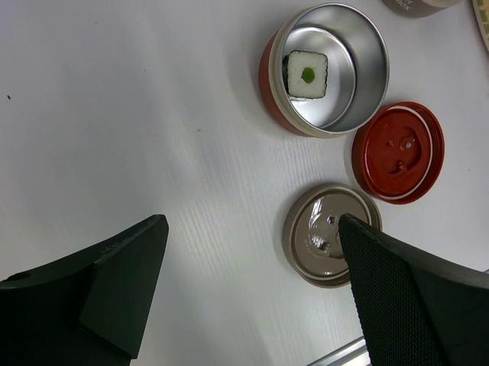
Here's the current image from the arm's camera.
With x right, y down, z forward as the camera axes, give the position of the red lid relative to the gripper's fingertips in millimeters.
(174, -55, 197)
